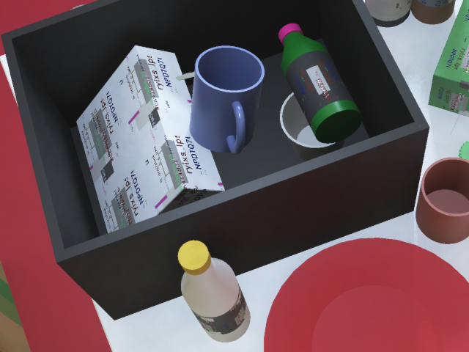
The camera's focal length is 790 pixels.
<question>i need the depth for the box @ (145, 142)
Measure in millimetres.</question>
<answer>around 942 millimeters</answer>
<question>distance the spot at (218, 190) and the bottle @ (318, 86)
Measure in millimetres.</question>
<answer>around 169 millimeters</answer>
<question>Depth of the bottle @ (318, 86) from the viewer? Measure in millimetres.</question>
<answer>around 930 millimeters</answer>
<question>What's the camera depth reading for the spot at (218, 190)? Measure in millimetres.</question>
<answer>around 912 millimeters</answer>
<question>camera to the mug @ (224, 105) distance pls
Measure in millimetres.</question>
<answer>around 868 millimeters</answer>
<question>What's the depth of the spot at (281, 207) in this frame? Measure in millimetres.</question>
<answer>around 858 millimeters</answer>
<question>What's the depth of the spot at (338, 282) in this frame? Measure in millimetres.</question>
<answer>around 966 millimeters</answer>
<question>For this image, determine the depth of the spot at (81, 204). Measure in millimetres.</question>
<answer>around 988 millimeters</answer>
